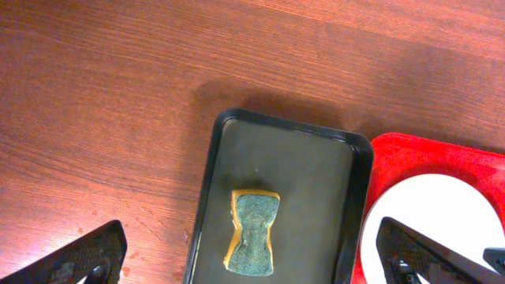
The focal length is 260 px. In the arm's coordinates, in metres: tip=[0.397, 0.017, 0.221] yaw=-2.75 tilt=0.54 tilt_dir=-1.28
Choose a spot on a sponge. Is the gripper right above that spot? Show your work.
Sponge: pixel (255, 202)
Going straight down, the gripper lands at: (240, 183)
Error right in the image ≈ 0.017 m
Error up in the image ≈ -0.020 m
Image right, in the arm's axes = (cos(yaw), sin(yaw)) = (cos(-2.75), sin(-2.75)) = (-0.924, -0.382)
Image up, in the arm's axes = (-sin(yaw), cos(yaw)) = (0.382, -0.924)
Move = error right × image right + error up × image up = 0.017 × (-0.924, -0.382) + (-0.020) × (0.382, -0.924) = (-0.023, 0.012) m
Target = tip + move = (0.397, 0.017) + (-0.023, 0.012) = (0.374, 0.029) m
Length of the move = √((-0.023)² + 0.012²) = 0.026 m
Lined up (within 0.02 m)? 0.026 ≥ 0.02, so no
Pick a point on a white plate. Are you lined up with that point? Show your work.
White plate: pixel (434, 202)
Going straight down, the gripper lands at: (240, 183)
Error right in the image ≈ 0.259 m
Error up in the image ≈ -0.023 m
Image right, in the arm's axes = (cos(yaw), sin(yaw)) = (cos(-2.75), sin(-2.75)) = (-0.924, -0.382)
Image up, in the arm's axes = (-sin(yaw), cos(yaw)) = (0.382, -0.924)
Move = error right × image right + error up × image up = 0.259 × (-0.924, -0.382) + (-0.023) × (0.382, -0.924) = (-0.248, -0.078) m
Target = tip + move = (0.397, 0.017) + (-0.248, -0.078) = (0.149, -0.061) m
Length of the move = √((-0.248)² + (-0.078)²) = 0.260 m
Lined up (within 0.02 m)? 0.260 ≥ 0.02, so no
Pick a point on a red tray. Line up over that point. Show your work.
Red tray: pixel (411, 156)
Going straight down, the gripper lands at: (240, 183)
Error right in the image ≈ 0.229 m
Error up in the image ≈ 0.036 m
Image right, in the arm's axes = (cos(yaw), sin(yaw)) = (cos(-2.75), sin(-2.75)) = (-0.924, -0.382)
Image up, in the arm's axes = (-sin(yaw), cos(yaw)) = (0.382, -0.924)
Move = error right × image right + error up × image up = 0.229 × (-0.924, -0.382) + 0.036 × (0.382, -0.924) = (-0.198, -0.121) m
Target = tip + move = (0.397, 0.017) + (-0.198, -0.121) = (0.199, -0.104) m
Length of the move = √((-0.198)² + (-0.121)²) = 0.232 m
Lined up to begin with (within 0.02 m)? 0.232 ≥ 0.02, so no
